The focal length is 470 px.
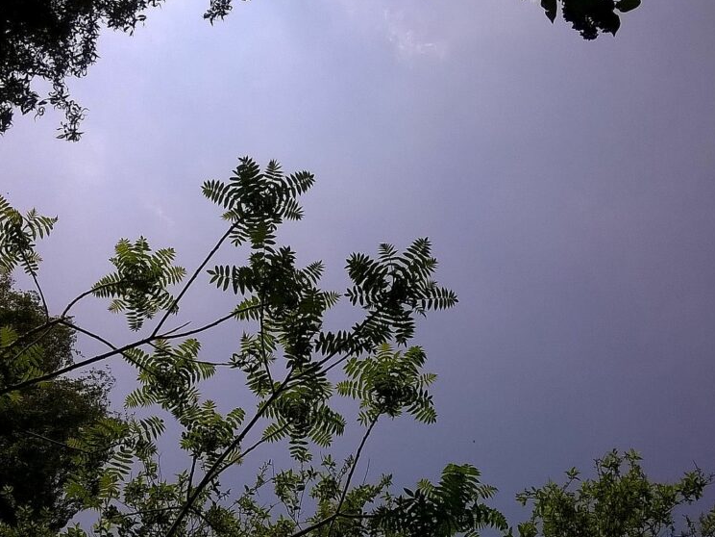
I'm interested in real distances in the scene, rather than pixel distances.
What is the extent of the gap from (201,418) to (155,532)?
7.36 feet

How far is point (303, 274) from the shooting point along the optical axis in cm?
244

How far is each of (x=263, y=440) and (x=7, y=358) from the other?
148 cm

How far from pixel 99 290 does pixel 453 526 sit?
218cm

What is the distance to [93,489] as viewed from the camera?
3470 mm

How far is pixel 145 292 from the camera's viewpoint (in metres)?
2.54

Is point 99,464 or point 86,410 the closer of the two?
point 99,464

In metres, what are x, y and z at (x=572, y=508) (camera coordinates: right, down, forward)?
(2.78, 3.16, 6.54)

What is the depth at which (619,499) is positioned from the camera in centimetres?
631

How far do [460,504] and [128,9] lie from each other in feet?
23.2

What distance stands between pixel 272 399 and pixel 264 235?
2.65 ft

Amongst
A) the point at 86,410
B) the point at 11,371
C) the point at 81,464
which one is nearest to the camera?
the point at 11,371

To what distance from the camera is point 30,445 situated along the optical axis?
11.2 metres

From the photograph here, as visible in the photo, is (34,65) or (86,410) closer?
(34,65)

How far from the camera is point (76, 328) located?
2.16 m

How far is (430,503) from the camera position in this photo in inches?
87.2

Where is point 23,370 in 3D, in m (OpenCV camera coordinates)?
(-1.78, 0.54, 2.31)

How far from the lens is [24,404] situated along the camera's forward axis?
10.5m

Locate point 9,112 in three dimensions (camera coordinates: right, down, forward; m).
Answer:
(-4.70, -2.10, 5.81)

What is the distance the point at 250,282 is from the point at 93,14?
5.94 m

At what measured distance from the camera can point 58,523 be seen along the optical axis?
10697 millimetres

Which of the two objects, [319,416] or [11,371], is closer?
[11,371]

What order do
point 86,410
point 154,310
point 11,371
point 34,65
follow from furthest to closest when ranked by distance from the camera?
1. point 86,410
2. point 34,65
3. point 154,310
4. point 11,371
